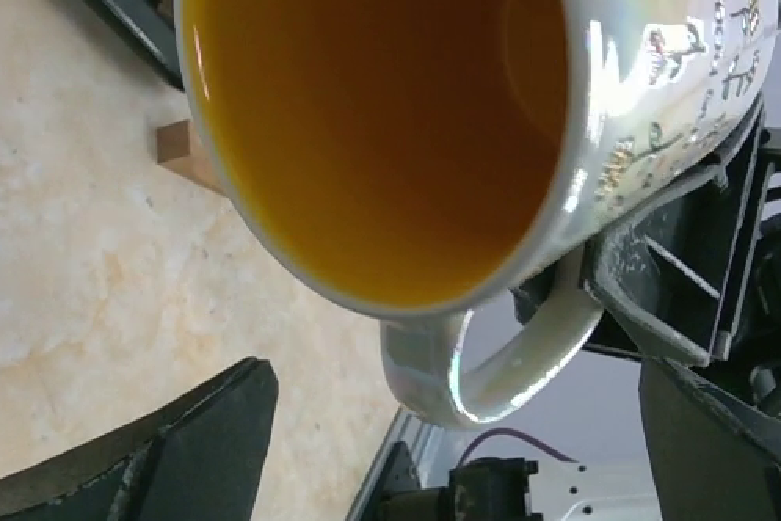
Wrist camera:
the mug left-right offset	4 mm right.
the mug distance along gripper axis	78 mm.
